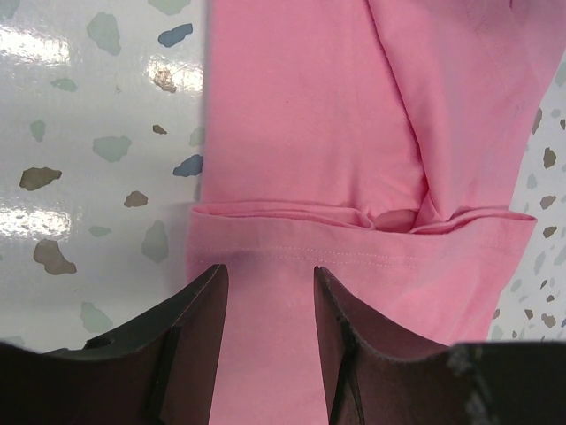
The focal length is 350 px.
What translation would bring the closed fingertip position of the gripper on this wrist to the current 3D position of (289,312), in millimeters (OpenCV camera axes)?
(9, 31, 47)

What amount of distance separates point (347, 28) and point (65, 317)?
20.0 centimetres

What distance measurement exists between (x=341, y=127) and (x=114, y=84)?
0.115 meters

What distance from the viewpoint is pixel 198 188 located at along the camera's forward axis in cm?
17.0

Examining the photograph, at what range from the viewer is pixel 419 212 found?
220 millimetres

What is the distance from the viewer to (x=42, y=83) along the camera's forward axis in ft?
0.442

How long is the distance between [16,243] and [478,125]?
25.9cm

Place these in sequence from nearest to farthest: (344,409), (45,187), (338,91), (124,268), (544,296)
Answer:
(344,409), (45,187), (124,268), (338,91), (544,296)

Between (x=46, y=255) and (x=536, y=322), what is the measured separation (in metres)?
0.404

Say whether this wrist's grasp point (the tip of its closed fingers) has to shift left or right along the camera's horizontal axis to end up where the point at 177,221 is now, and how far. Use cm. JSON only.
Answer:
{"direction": "left", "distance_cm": 4.7}

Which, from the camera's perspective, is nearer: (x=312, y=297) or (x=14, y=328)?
(x=14, y=328)

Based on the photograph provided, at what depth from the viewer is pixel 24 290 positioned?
0.150m

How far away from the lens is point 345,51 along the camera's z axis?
0.183m

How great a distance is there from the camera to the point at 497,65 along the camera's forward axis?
217 mm

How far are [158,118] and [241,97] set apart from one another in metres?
0.040

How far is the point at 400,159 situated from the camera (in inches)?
8.31

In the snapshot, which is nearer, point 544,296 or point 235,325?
point 235,325

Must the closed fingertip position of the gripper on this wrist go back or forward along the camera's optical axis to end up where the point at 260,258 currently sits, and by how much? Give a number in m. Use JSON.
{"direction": "forward", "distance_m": 0.030}

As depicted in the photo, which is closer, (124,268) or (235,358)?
(124,268)

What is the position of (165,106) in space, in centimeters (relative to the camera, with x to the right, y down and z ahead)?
(-5.5, -4.9, 15.5)

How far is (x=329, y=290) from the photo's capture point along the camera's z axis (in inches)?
4.26

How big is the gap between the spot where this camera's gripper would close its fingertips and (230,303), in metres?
0.044

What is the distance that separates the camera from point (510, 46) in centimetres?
21.8

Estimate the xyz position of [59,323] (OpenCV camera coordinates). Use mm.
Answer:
(-107, 50, 159)

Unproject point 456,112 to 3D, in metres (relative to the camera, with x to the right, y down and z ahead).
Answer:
(0.100, -0.061, 0.203)

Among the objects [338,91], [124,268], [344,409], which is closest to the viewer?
[344,409]

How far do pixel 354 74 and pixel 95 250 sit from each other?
0.521 ft
